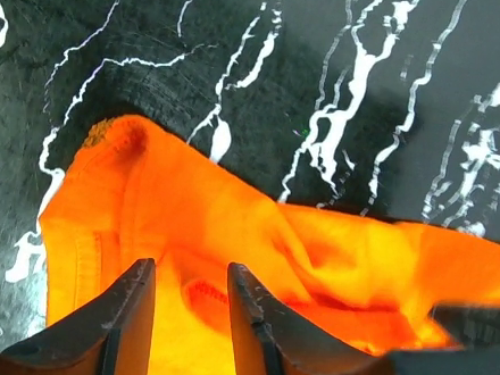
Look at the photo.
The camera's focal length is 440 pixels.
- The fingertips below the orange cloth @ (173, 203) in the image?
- yes
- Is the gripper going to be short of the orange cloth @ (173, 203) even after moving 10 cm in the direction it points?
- no
